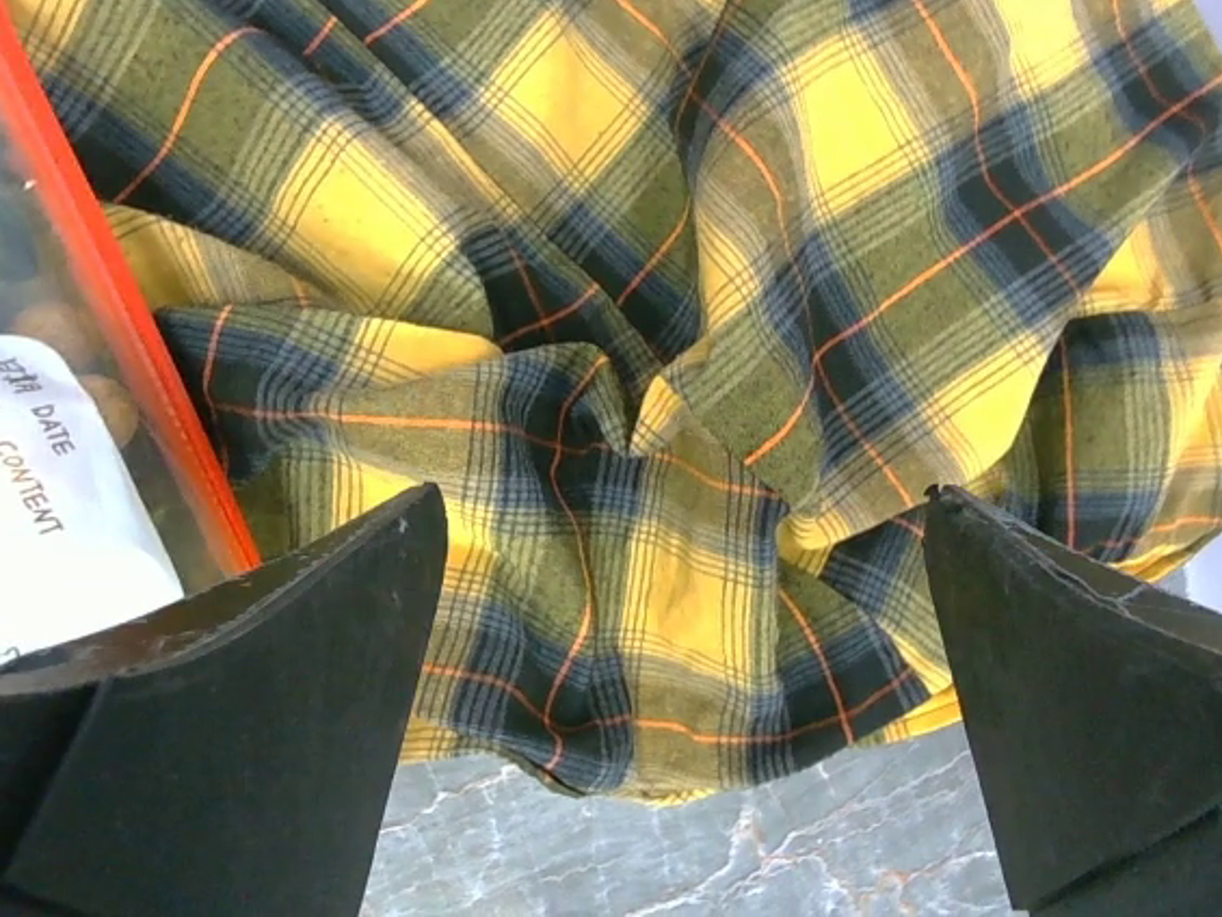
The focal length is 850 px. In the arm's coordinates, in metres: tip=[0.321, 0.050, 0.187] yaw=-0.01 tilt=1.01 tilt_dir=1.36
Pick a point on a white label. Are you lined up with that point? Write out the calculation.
White label: at (83, 569)
Where the gripper would land if lowered straight down: (561, 488)
Error right in the picture: about -0.122 m
Error up in the picture: about -0.018 m
Picture right, in the arm's axes = (cos(yaw), sin(yaw)) = (cos(-0.01), sin(-0.01)) = (1.000, -0.010)
Picture up, in the arm's axes = (-sin(yaw), cos(yaw)) = (0.010, 1.000)
Move = error right * picture right + error up * picture up = -0.122 * (1.000, -0.010) + (-0.018) * (0.010, 1.000) = (-0.122, -0.017) m
Target = tip + move = (0.321, 0.050) + (-0.122, -0.017) = (0.199, 0.033) m
Distance to move = sqrt((-0.122)^2 + (-0.017)^2) = 0.123 m
Lined up (within 0.02 m)? 0.123 >= 0.02, so no
